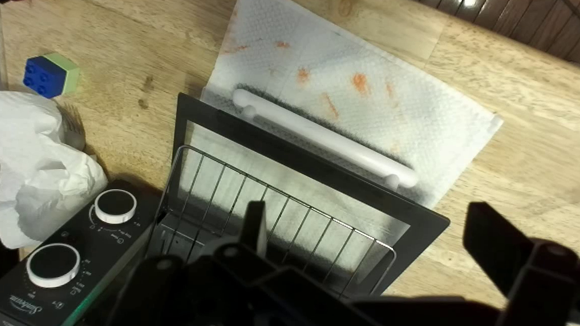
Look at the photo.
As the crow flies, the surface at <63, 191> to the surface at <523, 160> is 53 centimeters.
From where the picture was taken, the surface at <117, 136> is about 48 centimeters away.
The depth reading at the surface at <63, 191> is 48 centimeters.
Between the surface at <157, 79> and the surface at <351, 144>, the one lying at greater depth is the surface at <157, 79>.
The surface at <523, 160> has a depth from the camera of 35 centimeters.
